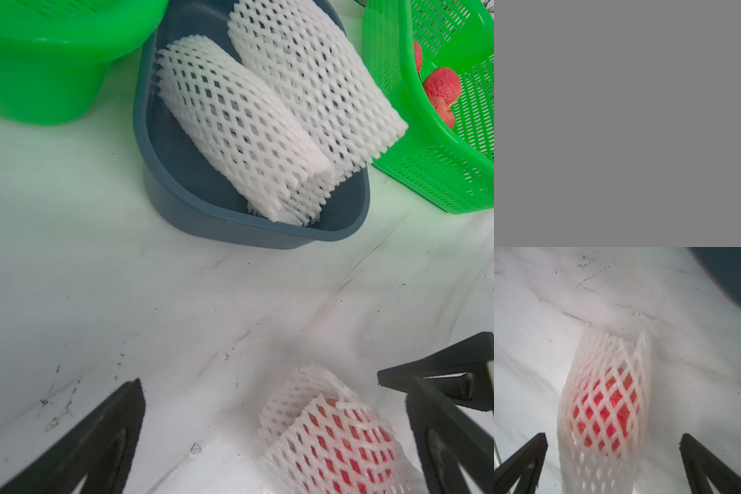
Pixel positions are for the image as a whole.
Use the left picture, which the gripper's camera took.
For this image, determine the depth of the netted apple at pixel (339, 445).
Answer:
14.0 cm
Tell me whether the netted apple at pixel (339, 445) is left or right of the end effector.
Answer:
right
From the gripper's perspective, how far above or below its aim is the netted apple at pixel (339, 445)?
Answer:
down 6.2 cm
